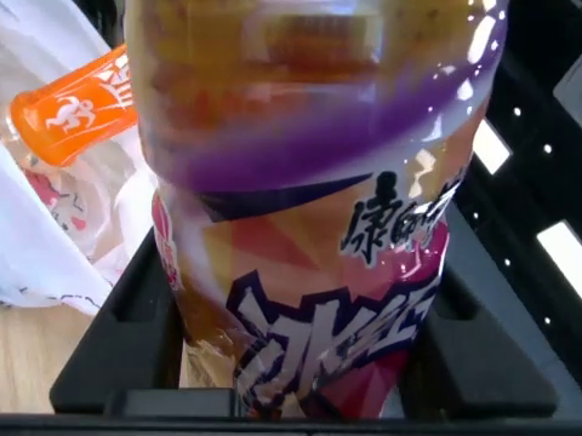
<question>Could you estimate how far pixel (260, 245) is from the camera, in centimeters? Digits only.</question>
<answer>6.4</answer>
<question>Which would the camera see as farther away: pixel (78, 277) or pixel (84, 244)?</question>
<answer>pixel (84, 244)</answer>
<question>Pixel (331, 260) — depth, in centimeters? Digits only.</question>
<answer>6.5</answer>
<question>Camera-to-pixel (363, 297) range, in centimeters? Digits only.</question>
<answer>7.0</answer>
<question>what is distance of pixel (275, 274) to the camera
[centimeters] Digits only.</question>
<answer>6.6</answer>
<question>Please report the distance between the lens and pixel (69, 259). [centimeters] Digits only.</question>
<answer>24.0</answer>
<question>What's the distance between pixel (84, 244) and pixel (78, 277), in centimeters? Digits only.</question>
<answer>11.3</answer>
